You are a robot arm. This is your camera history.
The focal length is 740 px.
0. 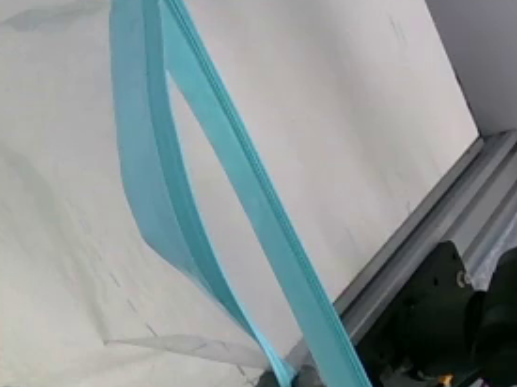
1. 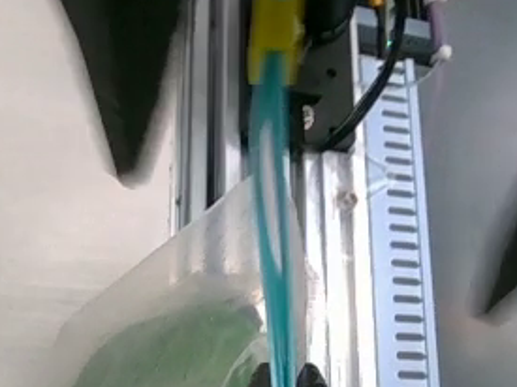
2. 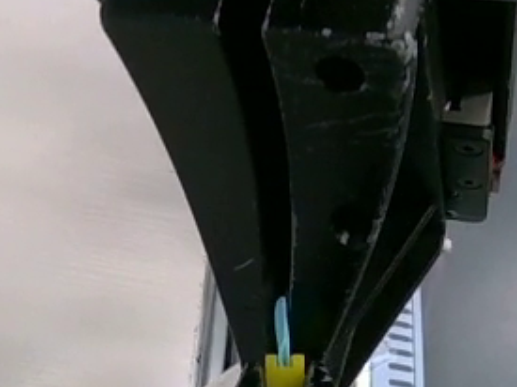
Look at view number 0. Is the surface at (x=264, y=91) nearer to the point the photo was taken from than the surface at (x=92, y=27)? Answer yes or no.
No.
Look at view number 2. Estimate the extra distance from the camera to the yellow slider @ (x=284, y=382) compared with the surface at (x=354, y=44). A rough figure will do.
By about 2 cm.
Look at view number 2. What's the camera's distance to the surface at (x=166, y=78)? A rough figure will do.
Somewhere near 13 cm.
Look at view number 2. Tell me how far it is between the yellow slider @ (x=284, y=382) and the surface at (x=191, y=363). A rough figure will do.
They're about 31 cm apart.
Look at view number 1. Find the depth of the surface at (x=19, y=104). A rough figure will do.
41 cm.
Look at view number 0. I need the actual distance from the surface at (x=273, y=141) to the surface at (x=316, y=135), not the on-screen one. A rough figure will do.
~5 cm
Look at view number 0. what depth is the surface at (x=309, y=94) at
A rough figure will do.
Looks like 55 cm.
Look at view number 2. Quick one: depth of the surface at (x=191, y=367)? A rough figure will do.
Its depth is about 43 cm.
